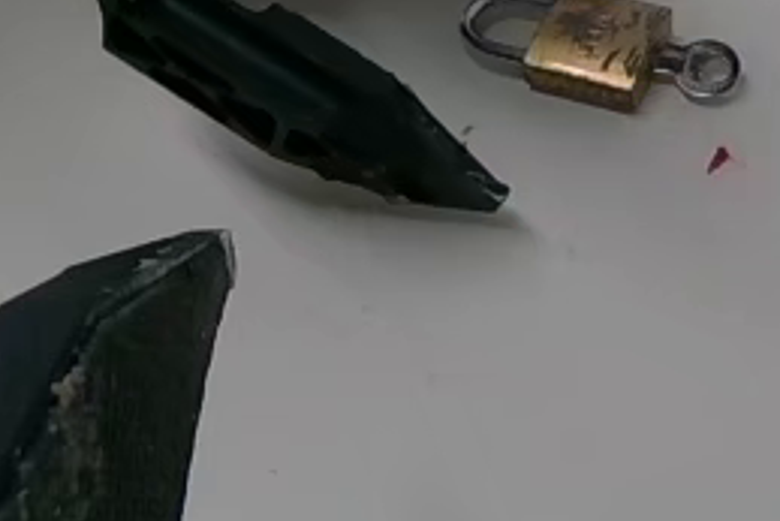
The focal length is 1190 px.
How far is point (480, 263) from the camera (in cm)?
21.0
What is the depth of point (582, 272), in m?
0.21
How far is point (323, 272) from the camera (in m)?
0.21
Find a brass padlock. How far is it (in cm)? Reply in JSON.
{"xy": [594, 52], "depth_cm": 22.8}
